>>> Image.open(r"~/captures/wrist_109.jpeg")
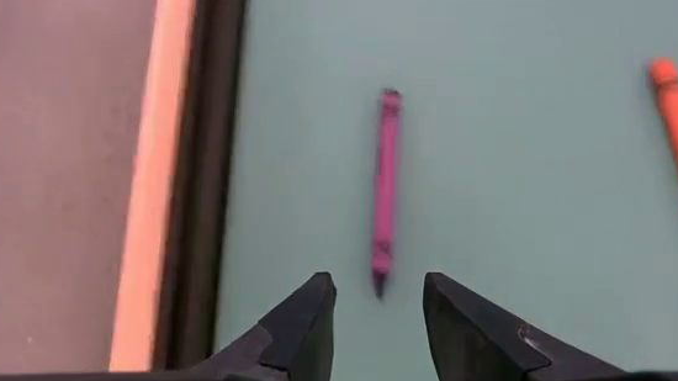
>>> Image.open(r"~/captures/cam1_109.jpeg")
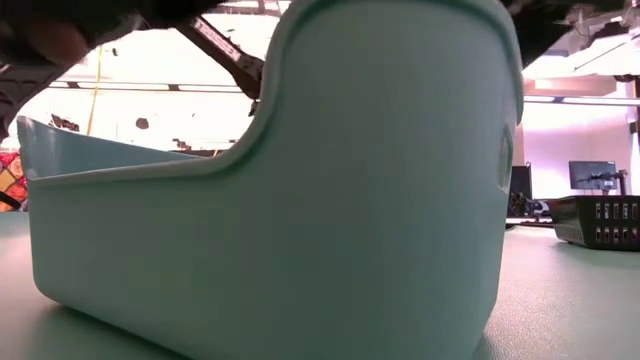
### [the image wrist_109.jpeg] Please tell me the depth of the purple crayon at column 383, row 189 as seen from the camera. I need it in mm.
177 millimeters

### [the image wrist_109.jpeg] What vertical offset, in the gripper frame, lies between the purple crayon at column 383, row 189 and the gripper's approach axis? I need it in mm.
up 9 millimeters

